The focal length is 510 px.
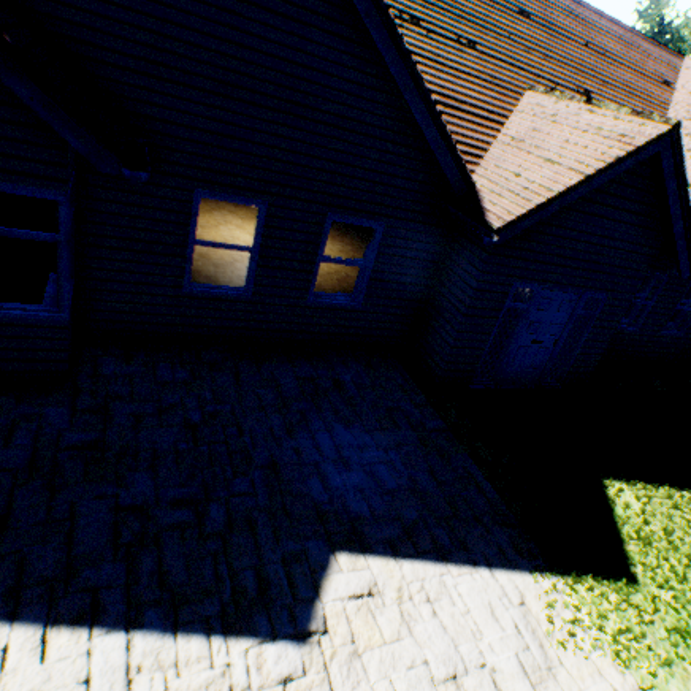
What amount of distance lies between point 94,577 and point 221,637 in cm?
131

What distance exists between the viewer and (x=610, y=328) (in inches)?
409

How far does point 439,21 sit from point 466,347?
6383 millimetres

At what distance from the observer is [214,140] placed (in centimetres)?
718

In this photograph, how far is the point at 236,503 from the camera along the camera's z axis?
19.7 ft

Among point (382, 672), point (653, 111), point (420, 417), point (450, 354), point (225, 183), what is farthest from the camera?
point (653, 111)

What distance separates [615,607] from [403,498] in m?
2.86

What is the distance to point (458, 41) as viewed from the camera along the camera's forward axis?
984 cm

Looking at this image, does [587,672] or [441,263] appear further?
[441,263]

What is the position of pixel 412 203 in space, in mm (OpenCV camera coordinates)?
(1186, -2419, 8629)

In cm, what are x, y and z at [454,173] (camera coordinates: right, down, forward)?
(179, -278, 812)

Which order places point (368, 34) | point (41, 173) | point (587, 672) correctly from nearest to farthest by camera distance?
point (587, 672) < point (41, 173) < point (368, 34)

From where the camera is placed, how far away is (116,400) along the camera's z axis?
7071 millimetres

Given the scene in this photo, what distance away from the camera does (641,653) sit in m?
5.31

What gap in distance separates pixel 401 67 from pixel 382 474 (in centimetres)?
564

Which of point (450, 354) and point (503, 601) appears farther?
point (450, 354)

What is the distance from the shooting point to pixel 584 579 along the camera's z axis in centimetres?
605

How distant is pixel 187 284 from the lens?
8.14 metres

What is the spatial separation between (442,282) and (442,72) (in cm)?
388

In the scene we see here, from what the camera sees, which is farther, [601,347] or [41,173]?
[601,347]

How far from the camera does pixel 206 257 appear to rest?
1207cm

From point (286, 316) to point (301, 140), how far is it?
291cm

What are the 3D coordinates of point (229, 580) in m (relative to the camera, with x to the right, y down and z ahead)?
(-1.12, 2.33, 5.11)
